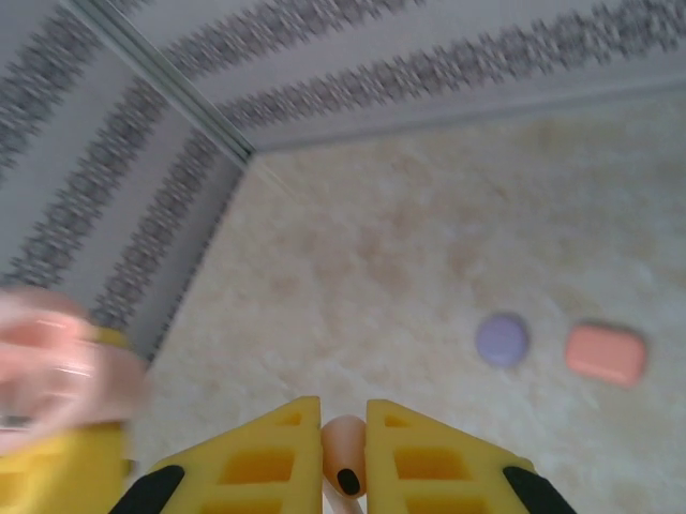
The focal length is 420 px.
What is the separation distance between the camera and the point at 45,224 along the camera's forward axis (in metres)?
0.631

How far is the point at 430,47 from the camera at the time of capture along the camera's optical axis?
0.542 m

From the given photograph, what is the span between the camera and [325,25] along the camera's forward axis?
56.5 cm

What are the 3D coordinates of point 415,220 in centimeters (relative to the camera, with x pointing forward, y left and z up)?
(56.1, -9.6, 5.5)

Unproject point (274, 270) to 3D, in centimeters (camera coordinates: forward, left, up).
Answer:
(65.9, 10.7, -1.4)

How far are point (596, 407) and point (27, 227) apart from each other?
2.458 ft

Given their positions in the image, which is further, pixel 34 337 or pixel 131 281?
pixel 131 281

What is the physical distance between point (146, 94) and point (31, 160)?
22.4cm

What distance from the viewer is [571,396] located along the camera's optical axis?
374 mm

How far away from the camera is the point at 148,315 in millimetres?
770

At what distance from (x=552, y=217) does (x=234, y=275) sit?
48.5 cm

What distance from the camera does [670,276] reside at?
378mm

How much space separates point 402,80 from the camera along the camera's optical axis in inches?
23.91

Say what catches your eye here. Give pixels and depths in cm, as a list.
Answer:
- purple case [502,338]: 41.1 cm
- orange-red case [607,354]: 35.8 cm
- table [407,246]: 54.7 cm

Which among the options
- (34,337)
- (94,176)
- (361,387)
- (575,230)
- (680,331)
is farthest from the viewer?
(94,176)

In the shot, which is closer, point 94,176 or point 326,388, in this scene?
point 326,388

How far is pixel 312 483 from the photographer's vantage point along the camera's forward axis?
0.061 meters

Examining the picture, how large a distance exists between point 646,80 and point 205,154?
2.387ft
